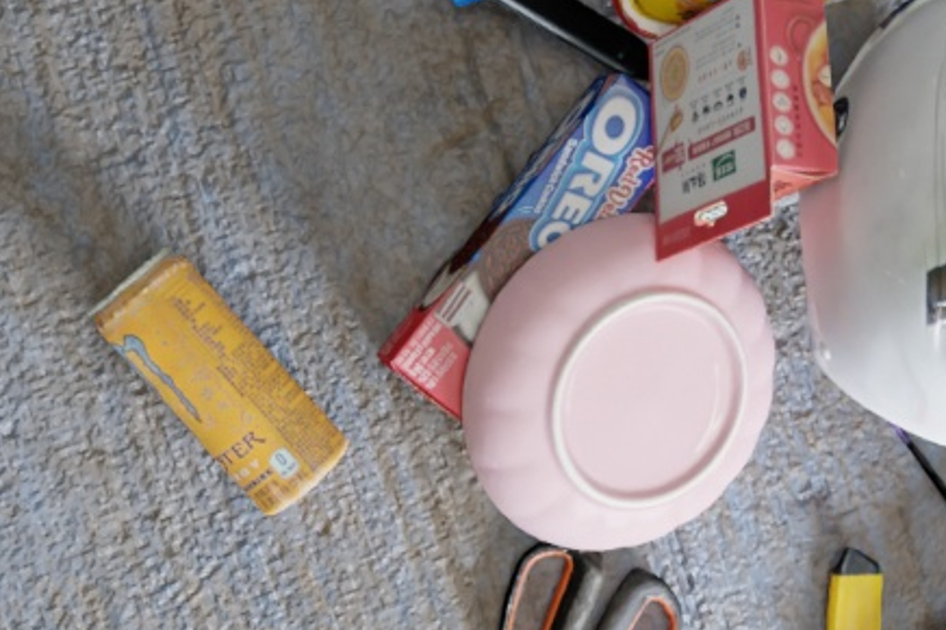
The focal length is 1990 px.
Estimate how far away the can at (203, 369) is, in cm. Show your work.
Edges: (125, 278), (316, 485)
True size ~ 14.9 cm
Size in pixels = sqrt((316 - 125)**2 + (485 - 278)**2) = 282 px
Distance = focal length * true size / size in pixels = 1990 * 14.9 / 282 = 105.1 cm
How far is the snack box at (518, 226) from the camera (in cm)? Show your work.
Edges: (649, 97), (412, 387)
True size ~ 20.7 cm
Size in pixels = sqrt((649 - 412)**2 + (387 - 97)**2) = 375 px
Distance = focal length * true size / size in pixels = 1990 * 20.7 / 375 = 109.8 cm
